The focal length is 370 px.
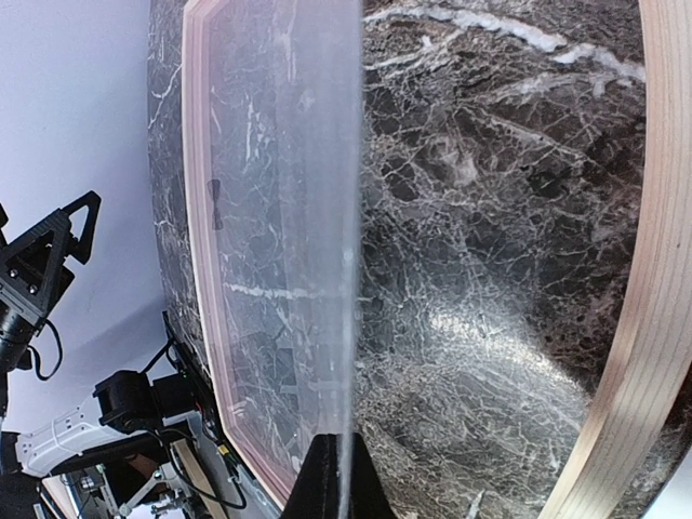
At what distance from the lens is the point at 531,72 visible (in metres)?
0.084

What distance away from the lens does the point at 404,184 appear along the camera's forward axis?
0.131 m

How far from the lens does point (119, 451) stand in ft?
2.116

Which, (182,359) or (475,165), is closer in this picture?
(475,165)

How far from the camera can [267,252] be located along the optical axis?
230mm

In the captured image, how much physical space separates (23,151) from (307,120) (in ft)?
1.926

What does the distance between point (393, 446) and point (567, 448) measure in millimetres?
92

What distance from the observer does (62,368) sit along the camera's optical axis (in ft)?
1.830

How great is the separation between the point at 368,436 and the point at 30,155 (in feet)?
2.136

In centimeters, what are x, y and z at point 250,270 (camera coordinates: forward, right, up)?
(26.0, -6.1, -0.7)

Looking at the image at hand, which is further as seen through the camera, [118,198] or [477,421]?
[118,198]

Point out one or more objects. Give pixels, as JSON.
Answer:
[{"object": "clear pane", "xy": [281, 216]}]

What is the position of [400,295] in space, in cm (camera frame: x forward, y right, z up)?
(14.4, 2.5, -1.4)

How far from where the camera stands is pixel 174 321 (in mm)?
589

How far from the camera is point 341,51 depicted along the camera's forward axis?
0.142 m

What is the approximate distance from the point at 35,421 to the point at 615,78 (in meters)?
0.897

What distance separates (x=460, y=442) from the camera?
0.129 metres

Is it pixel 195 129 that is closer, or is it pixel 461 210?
pixel 461 210
